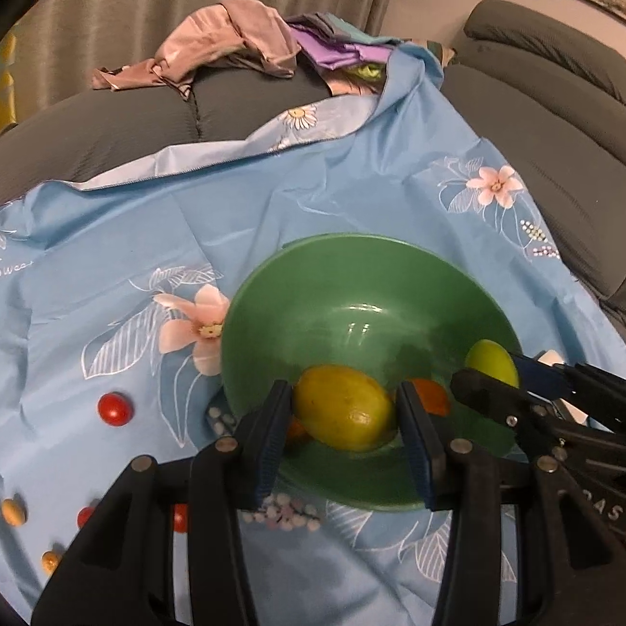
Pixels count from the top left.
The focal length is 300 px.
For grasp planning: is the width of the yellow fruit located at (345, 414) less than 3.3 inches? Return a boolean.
True
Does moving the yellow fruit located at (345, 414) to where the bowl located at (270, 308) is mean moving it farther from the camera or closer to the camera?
farther
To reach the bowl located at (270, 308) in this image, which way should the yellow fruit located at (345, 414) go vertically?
up
